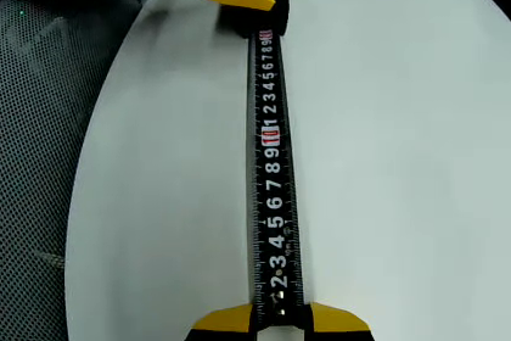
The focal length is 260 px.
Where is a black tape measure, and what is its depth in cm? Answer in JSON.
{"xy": [276, 269], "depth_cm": 11.2}
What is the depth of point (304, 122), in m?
0.162
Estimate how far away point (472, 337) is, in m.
0.109
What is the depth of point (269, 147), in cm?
13.3
